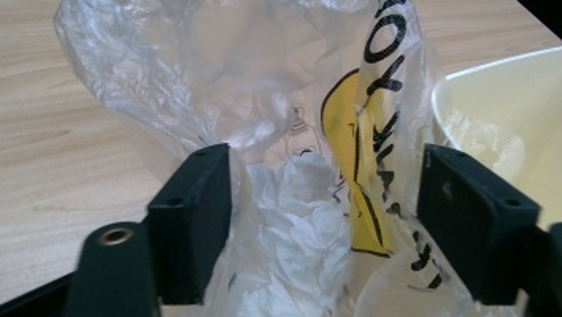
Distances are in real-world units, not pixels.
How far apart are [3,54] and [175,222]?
0.314 m

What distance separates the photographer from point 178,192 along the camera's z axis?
7.6cm

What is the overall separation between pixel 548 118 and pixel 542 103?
15 millimetres

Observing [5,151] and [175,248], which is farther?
[5,151]

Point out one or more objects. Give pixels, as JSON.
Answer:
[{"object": "crumpled plastic bag", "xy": [289, 119]}]

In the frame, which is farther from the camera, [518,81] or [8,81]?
[8,81]

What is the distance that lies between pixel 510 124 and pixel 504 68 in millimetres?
65

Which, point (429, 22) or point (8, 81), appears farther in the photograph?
point (429, 22)

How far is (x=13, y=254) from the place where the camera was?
21.0cm

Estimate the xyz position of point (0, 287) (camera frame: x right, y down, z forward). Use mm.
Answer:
(-158, 73, 200)

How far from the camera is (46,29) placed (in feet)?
1.014

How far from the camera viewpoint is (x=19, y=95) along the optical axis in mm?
269

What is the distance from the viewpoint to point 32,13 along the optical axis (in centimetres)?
31.7

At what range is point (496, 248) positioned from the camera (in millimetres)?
69

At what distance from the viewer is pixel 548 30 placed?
1.604 ft

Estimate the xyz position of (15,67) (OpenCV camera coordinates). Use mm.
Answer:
(-214, -74, 282)

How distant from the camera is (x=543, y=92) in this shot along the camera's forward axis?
207 mm

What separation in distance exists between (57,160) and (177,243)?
222mm
